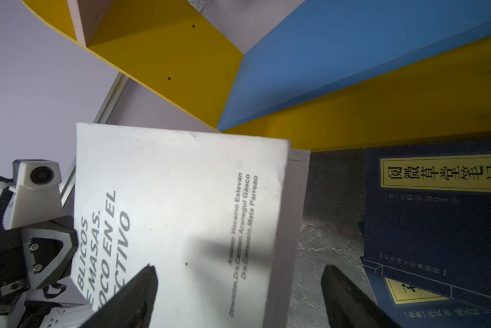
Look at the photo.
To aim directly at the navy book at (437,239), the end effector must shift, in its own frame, down.
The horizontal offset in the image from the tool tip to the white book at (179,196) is 34 mm left.
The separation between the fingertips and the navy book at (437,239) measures 203 mm.
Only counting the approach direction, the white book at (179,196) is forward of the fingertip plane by 35 mm.
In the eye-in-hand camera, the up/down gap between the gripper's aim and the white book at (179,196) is 20 mm up.
